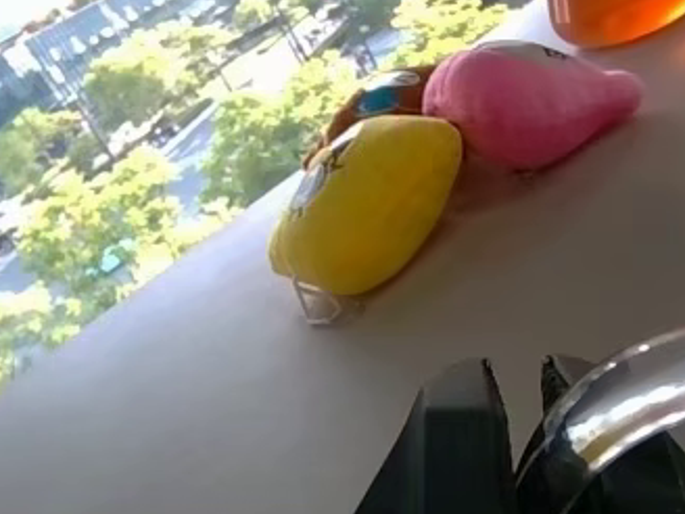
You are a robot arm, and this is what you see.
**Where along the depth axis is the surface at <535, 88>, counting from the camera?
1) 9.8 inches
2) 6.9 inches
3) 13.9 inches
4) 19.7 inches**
3

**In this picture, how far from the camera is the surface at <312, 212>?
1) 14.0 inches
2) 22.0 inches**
1

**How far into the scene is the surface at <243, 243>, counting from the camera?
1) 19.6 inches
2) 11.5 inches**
1

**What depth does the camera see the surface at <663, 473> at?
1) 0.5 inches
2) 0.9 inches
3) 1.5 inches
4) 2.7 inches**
4

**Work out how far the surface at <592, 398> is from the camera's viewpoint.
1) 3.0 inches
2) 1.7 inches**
1

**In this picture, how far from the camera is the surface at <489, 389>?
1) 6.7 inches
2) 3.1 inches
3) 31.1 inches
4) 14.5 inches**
2

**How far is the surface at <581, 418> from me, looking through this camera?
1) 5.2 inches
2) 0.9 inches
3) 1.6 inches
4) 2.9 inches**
4

